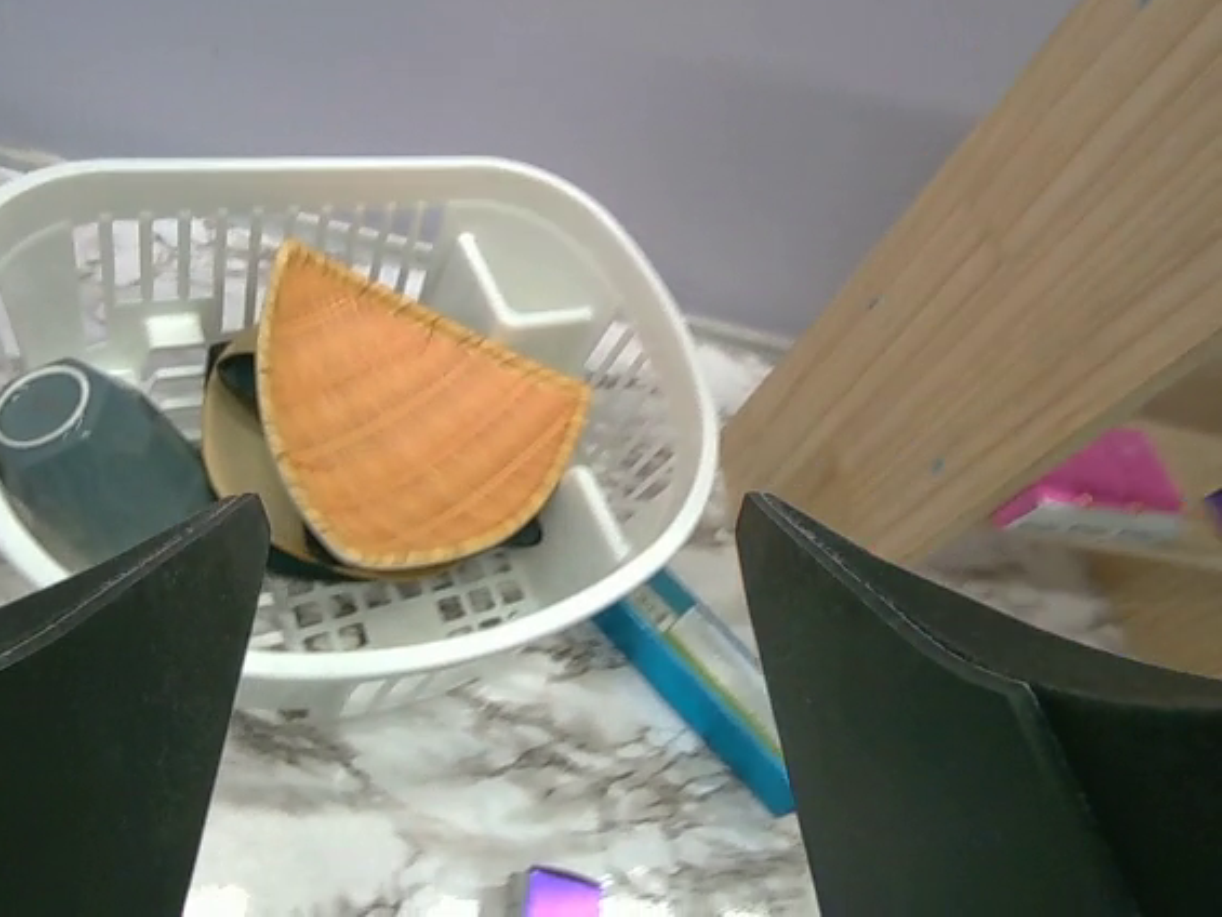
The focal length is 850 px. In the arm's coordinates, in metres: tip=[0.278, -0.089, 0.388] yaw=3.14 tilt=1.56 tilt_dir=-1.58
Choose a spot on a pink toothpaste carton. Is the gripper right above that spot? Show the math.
Pink toothpaste carton: at (1114, 494)
Going straight down, the gripper lands at: (298, 891)
Error right in the picture ≈ 0.378 m
Error up in the picture ≈ 0.167 m
Picture right, in the arm's axes = (cos(yaw), sin(yaw)) = (cos(3.14), sin(3.14)) = (-1.000, 0.002)
Picture up, in the arm's axes = (-sin(yaw), cos(yaw)) = (-0.002, -1.000)
Move = error right × picture right + error up × picture up = 0.378 × (-1.000, 0.002) + 0.167 × (-0.002, -1.000) = (-0.378, -0.166) m
Target = tip + move = (0.278, -0.089) + (-0.378, -0.166) = (-0.100, -0.255) m
Distance to move = √((-0.378)² + (-0.166)²) = 0.413 m
Lined up (within 0.02 m)? 0.413 ≥ 0.02, so no
